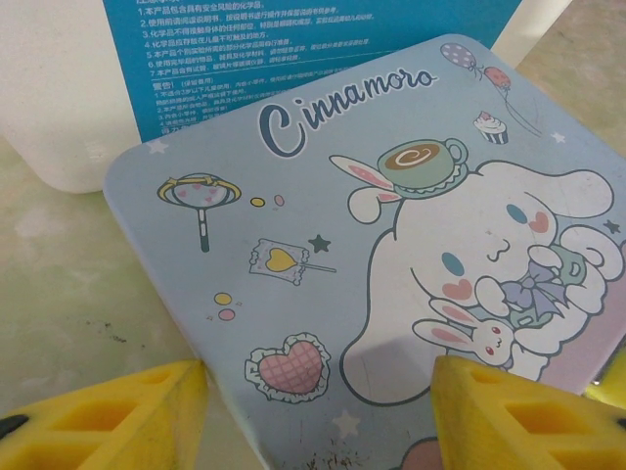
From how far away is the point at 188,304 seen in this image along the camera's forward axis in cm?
9.3

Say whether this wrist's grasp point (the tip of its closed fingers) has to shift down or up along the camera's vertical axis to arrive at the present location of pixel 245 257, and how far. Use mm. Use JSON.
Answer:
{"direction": "up", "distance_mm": 24}

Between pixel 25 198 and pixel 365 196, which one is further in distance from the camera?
pixel 25 198

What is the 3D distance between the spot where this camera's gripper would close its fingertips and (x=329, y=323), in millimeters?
8

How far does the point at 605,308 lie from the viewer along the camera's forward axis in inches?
4.49

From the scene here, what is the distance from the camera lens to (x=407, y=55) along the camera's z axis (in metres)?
0.16

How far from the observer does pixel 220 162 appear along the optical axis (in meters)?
0.11

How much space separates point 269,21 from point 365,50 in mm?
49

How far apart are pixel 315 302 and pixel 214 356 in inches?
1.09

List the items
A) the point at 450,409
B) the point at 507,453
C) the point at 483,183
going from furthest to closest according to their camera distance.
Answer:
1. the point at 483,183
2. the point at 450,409
3. the point at 507,453

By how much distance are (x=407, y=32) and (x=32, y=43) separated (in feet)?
0.45

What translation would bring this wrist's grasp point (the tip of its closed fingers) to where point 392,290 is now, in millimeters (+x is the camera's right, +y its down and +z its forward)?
(20, -15, 9)

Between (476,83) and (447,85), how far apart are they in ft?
0.05

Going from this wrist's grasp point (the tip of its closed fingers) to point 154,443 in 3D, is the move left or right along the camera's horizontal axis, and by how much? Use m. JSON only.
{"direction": "left", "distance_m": 0.029}

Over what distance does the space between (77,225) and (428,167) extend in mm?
157

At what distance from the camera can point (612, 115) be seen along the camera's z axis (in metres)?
0.31

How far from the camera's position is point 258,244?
10.4 cm

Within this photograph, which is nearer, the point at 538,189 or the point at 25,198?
the point at 538,189

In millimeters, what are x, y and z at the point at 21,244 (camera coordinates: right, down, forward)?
(-129, 4, 168)

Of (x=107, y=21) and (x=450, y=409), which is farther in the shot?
(x=107, y=21)

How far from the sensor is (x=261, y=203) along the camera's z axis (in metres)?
0.11

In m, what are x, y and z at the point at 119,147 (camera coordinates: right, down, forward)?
(-0.080, -0.036, 0.158)

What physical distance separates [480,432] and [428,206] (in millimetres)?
70

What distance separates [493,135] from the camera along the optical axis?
0.474 ft

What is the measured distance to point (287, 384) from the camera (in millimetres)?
88

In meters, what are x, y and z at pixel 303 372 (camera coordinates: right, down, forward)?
(-0.002, 0.032, 0.090)

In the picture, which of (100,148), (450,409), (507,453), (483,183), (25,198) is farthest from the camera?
(25,198)
